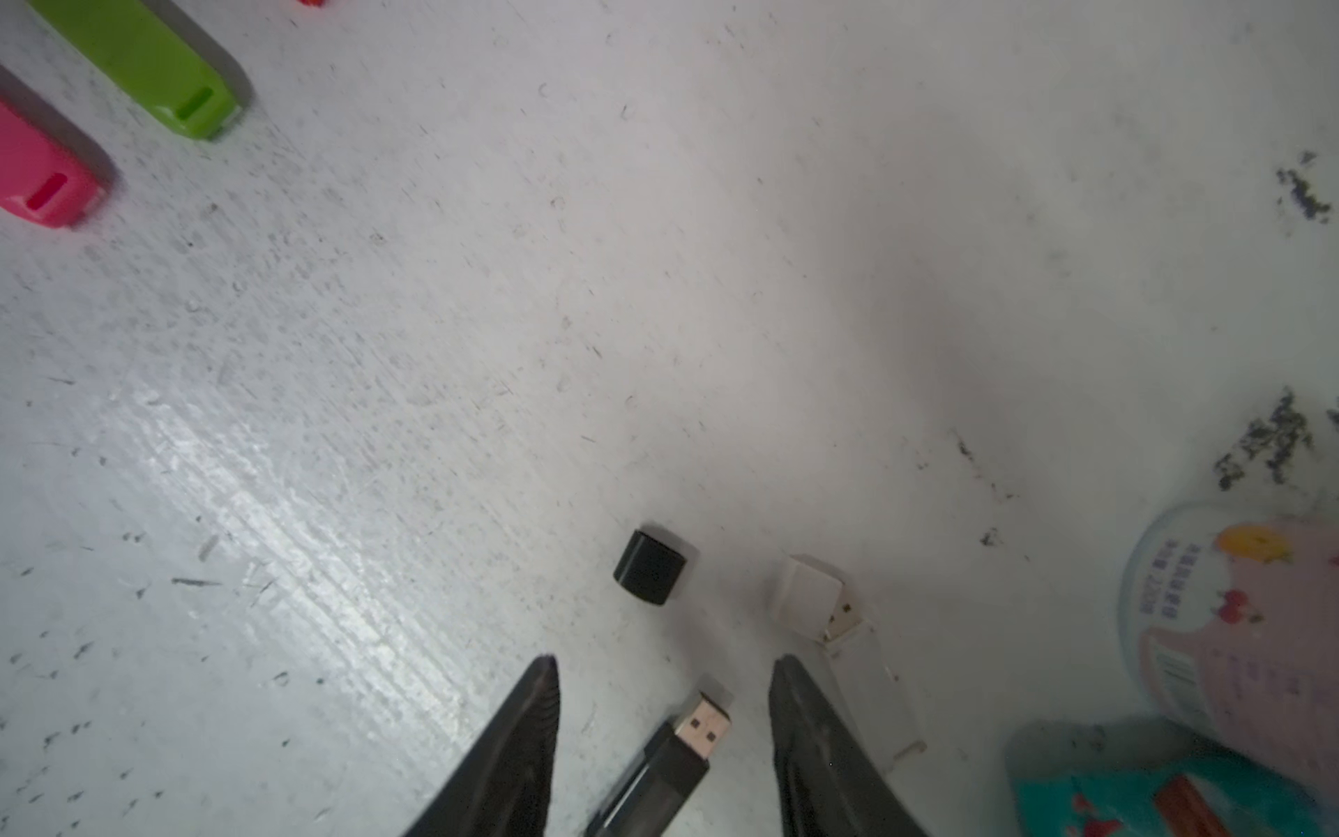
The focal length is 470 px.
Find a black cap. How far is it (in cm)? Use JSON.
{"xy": [648, 568], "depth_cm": 13.3}
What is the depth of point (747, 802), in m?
0.141
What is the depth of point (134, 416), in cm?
11.9
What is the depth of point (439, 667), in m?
0.128
